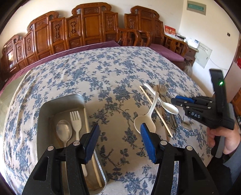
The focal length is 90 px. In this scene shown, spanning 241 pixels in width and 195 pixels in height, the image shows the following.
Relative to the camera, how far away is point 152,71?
38.9cm

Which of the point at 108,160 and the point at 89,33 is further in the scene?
the point at 89,33

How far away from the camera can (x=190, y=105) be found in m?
0.164

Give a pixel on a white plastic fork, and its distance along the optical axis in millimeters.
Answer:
(76, 121), 199 millimeters

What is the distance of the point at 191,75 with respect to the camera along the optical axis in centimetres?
140.3

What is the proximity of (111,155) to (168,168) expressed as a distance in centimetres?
14.9

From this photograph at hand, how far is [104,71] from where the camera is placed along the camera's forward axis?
356mm

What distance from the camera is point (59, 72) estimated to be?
35.0 cm

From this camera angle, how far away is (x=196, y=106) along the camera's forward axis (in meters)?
0.148

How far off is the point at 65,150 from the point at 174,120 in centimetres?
25.9

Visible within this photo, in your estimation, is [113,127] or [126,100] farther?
[126,100]

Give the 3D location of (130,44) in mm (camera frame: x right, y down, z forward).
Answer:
(100, -579, 792)

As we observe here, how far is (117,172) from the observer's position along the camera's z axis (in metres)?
0.145

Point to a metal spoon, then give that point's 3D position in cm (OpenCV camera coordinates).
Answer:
(64, 132), at (-12.5, 6.7, 17.1)

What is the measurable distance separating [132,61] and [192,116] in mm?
380

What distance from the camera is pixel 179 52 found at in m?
1.012

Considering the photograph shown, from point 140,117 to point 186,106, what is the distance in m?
0.113

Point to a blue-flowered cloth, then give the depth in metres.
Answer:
[105, 72], 0.355 metres

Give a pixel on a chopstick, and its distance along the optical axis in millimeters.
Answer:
(94, 164), 151 millimeters

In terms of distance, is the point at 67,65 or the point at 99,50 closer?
the point at 67,65

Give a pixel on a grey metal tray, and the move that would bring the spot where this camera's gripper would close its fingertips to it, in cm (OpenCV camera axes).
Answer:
(45, 108), offset (-18.7, -1.9, 4.5)

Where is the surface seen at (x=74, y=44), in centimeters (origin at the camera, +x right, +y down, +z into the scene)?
(-59.6, -74.6, 91.8)
